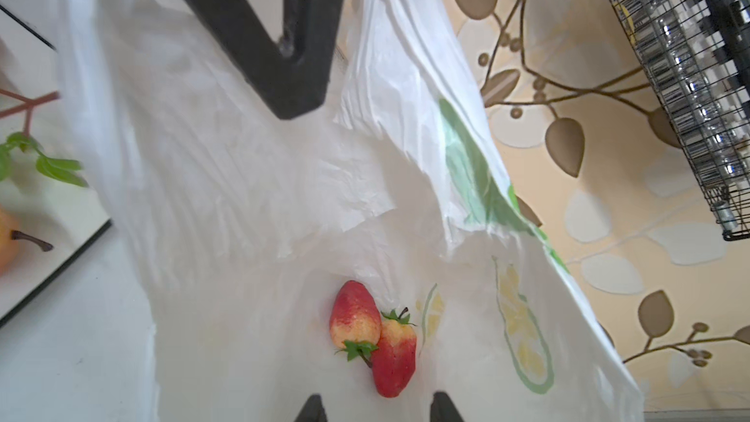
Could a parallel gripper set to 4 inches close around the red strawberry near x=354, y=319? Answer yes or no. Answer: Yes
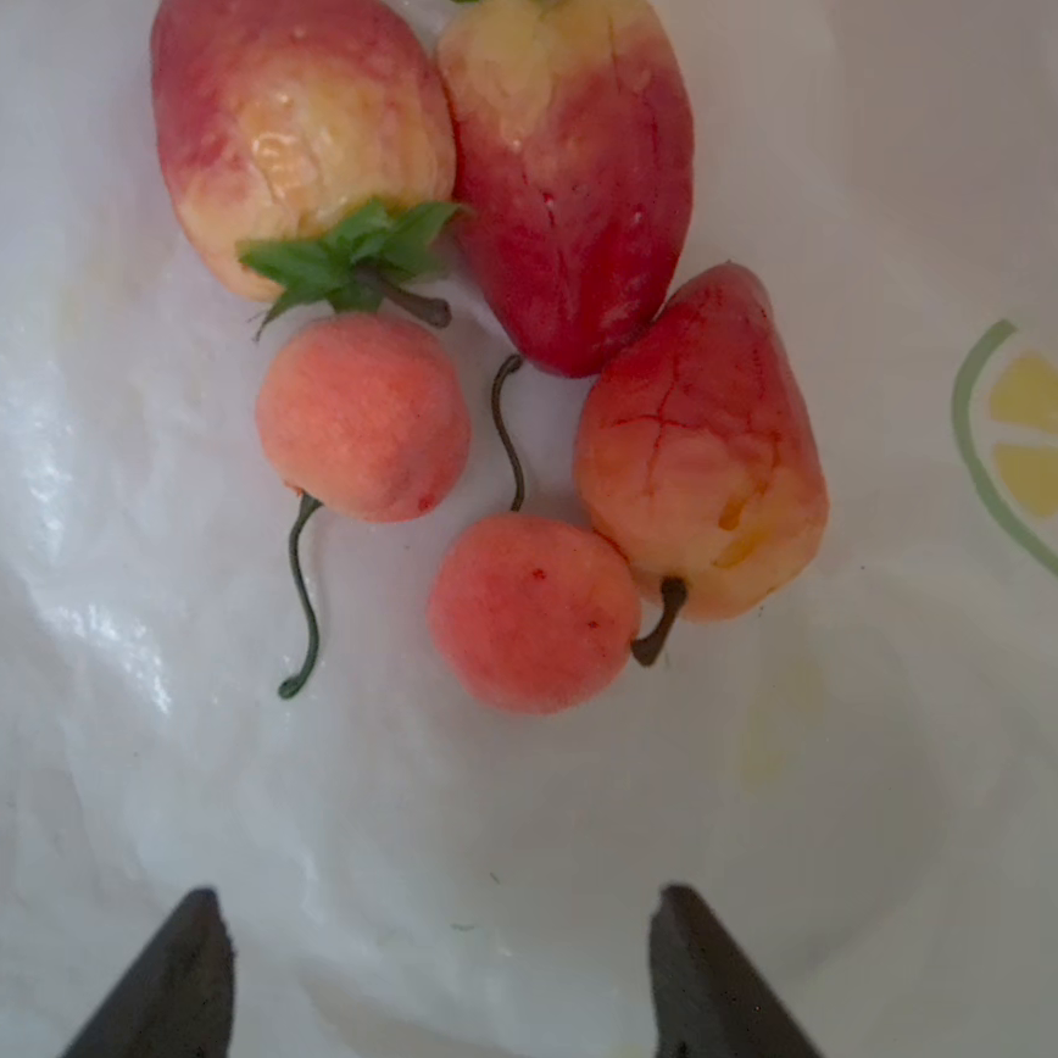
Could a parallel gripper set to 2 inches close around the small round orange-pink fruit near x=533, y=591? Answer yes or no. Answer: Yes
